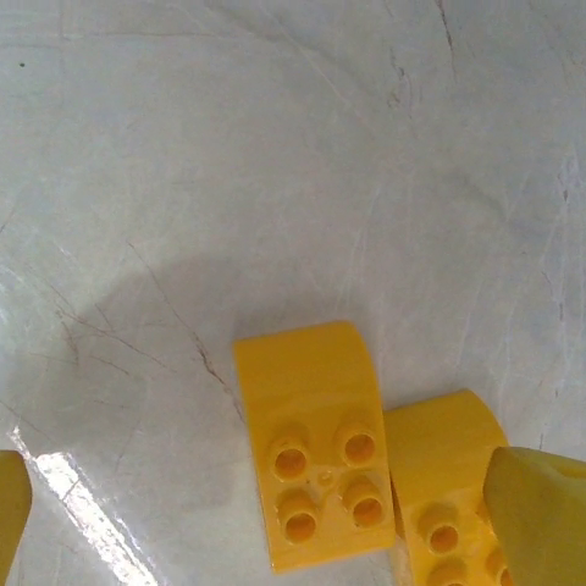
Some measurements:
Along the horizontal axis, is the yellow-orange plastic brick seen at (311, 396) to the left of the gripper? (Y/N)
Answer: N.
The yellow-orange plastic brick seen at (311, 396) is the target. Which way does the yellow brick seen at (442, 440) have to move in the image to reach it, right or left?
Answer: Left.
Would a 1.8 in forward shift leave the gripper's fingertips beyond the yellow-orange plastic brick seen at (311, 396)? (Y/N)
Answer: Y.
